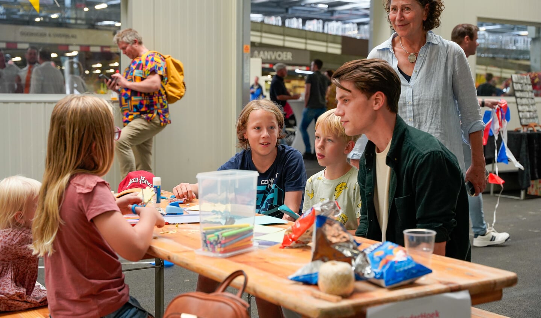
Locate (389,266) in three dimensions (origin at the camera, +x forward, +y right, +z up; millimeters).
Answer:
(1430, 293, -264)

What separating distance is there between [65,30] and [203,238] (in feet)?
16.7

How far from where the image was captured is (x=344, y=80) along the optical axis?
2072mm

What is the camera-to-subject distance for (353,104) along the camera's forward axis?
2078 mm

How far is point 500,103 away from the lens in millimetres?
6281

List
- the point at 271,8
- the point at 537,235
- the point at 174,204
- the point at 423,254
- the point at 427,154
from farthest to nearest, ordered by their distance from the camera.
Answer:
the point at 271,8 → the point at 537,235 → the point at 174,204 → the point at 427,154 → the point at 423,254

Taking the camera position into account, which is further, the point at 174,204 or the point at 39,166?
the point at 39,166

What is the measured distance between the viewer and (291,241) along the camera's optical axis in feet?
6.17

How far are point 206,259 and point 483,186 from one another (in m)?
1.84

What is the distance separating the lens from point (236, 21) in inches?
266

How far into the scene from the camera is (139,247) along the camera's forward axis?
1883 millimetres

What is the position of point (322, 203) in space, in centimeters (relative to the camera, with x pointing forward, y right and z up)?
(176, 16, -13)

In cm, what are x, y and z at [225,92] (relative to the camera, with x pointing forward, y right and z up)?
(684, -54, 78)

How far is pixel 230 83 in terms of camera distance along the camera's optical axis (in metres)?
6.83

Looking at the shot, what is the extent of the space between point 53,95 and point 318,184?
13.6 feet

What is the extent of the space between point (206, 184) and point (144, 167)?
15.0 feet

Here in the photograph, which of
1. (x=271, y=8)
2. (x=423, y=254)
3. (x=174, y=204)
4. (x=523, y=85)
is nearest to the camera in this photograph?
(x=423, y=254)

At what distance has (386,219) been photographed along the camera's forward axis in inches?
83.1

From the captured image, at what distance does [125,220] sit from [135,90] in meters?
4.03

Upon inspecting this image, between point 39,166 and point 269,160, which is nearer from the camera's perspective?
point 269,160

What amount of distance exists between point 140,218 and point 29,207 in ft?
2.34

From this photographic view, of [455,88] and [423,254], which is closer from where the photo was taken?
[423,254]

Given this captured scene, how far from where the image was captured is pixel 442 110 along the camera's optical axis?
2.84 metres
